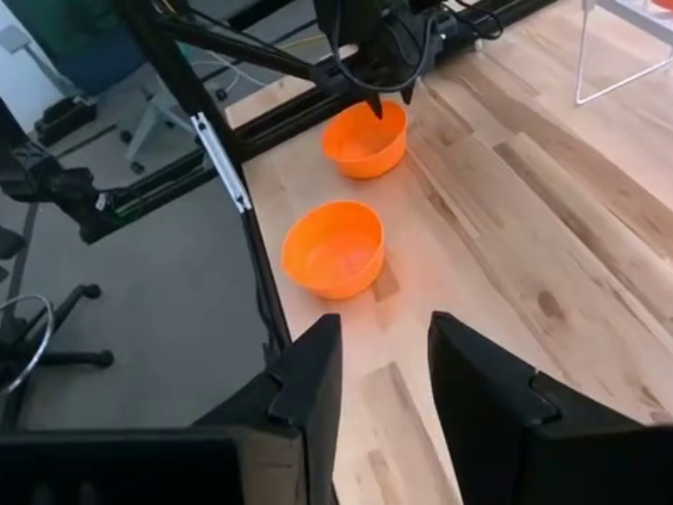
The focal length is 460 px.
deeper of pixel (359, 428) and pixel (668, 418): pixel (359, 428)
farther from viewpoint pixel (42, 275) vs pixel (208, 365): pixel (42, 275)
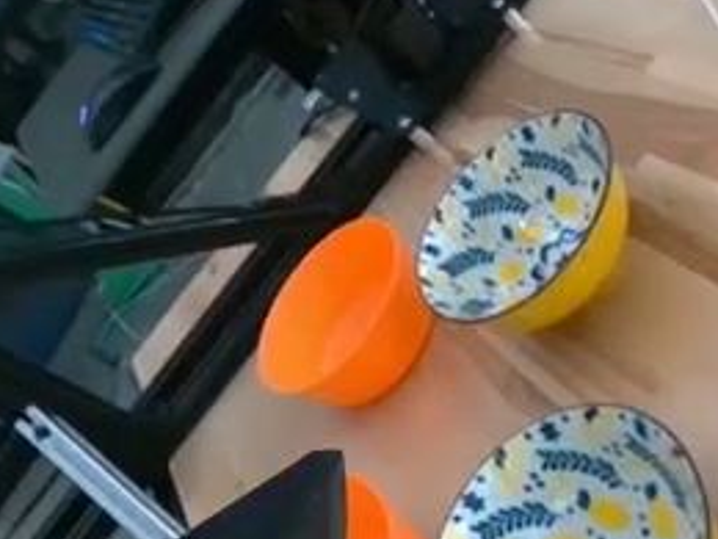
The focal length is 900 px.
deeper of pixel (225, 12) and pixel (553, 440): pixel (225, 12)
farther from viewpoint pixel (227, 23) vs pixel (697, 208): pixel (227, 23)
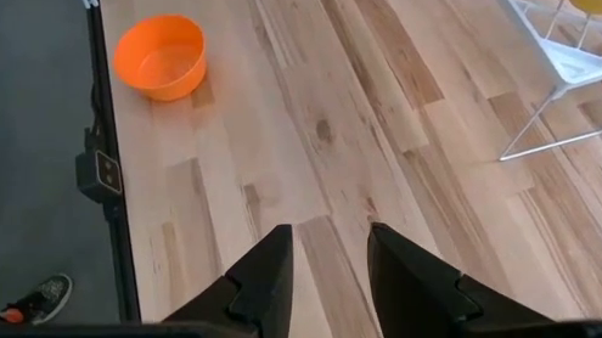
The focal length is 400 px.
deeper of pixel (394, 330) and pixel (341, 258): pixel (341, 258)
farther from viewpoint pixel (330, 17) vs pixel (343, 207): pixel (330, 17)
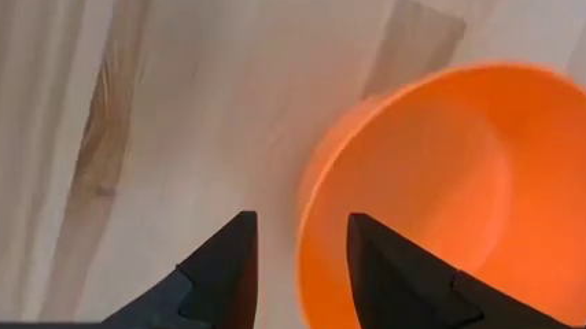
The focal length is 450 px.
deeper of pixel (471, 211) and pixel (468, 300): pixel (471, 211)
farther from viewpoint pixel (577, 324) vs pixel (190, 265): pixel (577, 324)
